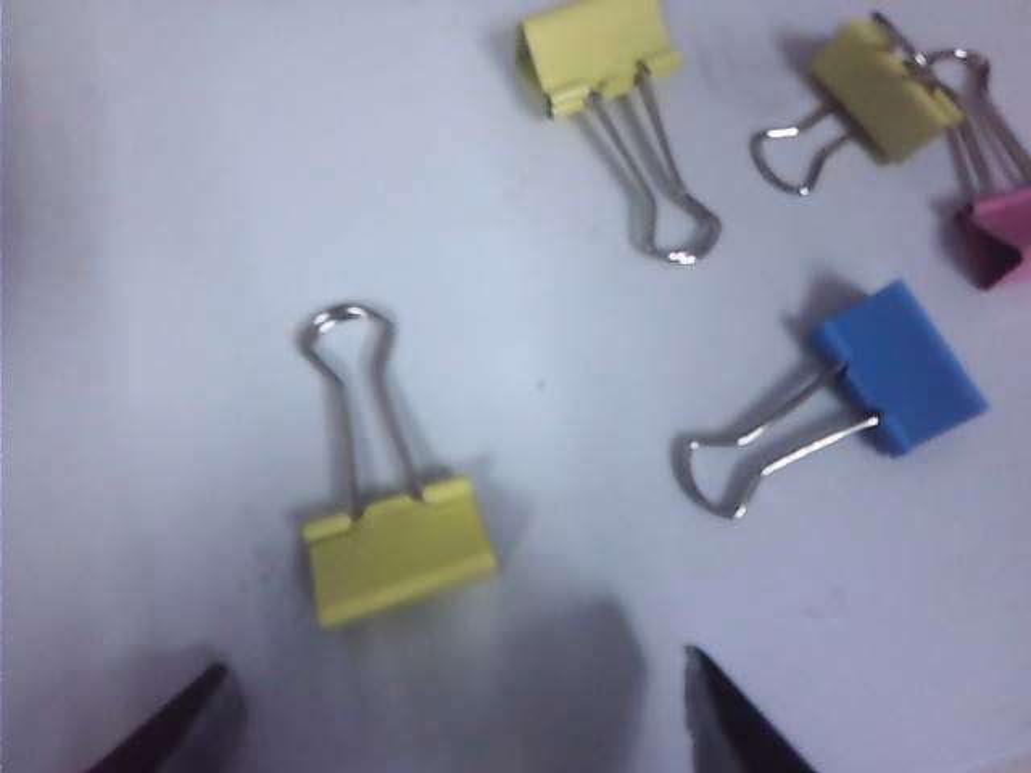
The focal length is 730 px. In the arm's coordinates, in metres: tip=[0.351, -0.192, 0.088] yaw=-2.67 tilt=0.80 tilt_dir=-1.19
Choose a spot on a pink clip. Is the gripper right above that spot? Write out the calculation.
Pink clip: pixel (997, 234)
Spot straight below the gripper: (457, 674)
Error right in the image ≈ 0.087 m
Error up in the image ≈ 0.071 m
Image right, in the arm's axes = (cos(yaw), sin(yaw)) = (cos(-2.67), sin(-2.67)) = (-0.891, -0.454)
Image up, in the arm's axes = (-sin(yaw), cos(yaw)) = (0.454, -0.891)
Move = error right × image right + error up × image up = 0.087 × (-0.891, -0.454) + 0.071 × (0.454, -0.891) = (-0.045, -0.103) m
Goal = tip + move = (0.351, -0.192) + (-0.045, -0.103) = (0.306, -0.295) m
Distance to move = √((-0.045)² + (-0.103)²) = 0.112 m
Lined up (within 0.02 m)? 0.112 ≥ 0.02, so no
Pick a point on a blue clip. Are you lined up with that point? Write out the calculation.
Blue clip: pixel (898, 388)
Spot straight below the gripper: (457, 674)
Error right in the image ≈ 0.067 m
Error up in the image ≈ 0.044 m
Image right, in the arm's axes = (cos(yaw), sin(yaw)) = (cos(-2.67), sin(-2.67)) = (-0.891, -0.454)
Image up, in the arm's axes = (-sin(yaw), cos(yaw)) = (0.454, -0.891)
Move = error right × image right + error up × image up = 0.067 × (-0.891, -0.454) + 0.044 × (0.454, -0.891) = (-0.040, -0.070) m
Goal = tip + move = (0.351, -0.192) + (-0.040, -0.070) = (0.311, -0.262) m
Distance to move = √((-0.040)² + (-0.070)²) = 0.081 m
Lined up (within 0.02 m)? 0.081 ≥ 0.02, so no
